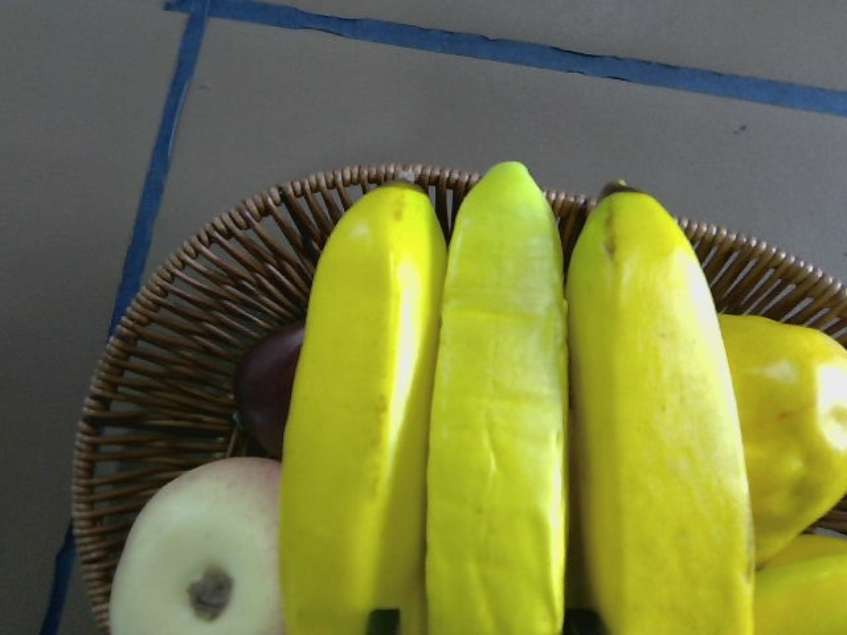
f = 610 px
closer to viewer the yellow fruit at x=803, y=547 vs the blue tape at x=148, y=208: yellow fruit
